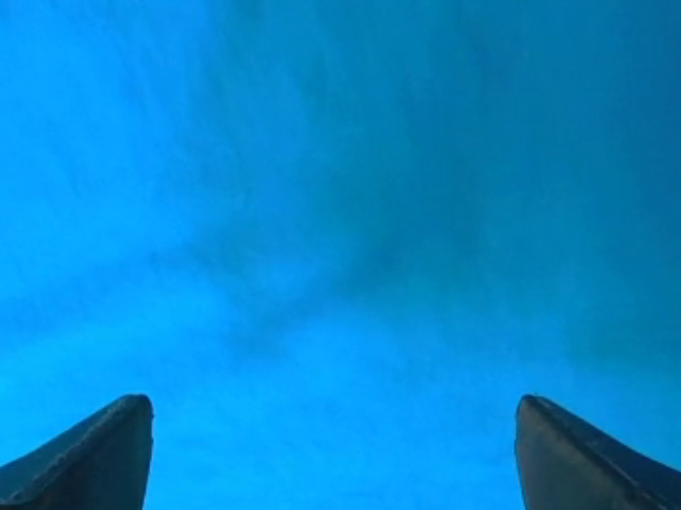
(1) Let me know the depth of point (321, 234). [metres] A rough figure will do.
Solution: 0.17 metres
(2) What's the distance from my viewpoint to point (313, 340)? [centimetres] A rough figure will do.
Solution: 18 centimetres
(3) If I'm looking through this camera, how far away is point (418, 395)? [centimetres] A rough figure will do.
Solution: 18 centimetres
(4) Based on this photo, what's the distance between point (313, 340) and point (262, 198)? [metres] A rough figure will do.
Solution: 0.04 metres
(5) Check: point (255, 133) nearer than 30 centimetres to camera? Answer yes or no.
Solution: yes
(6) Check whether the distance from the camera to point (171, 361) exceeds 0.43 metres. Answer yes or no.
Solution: no
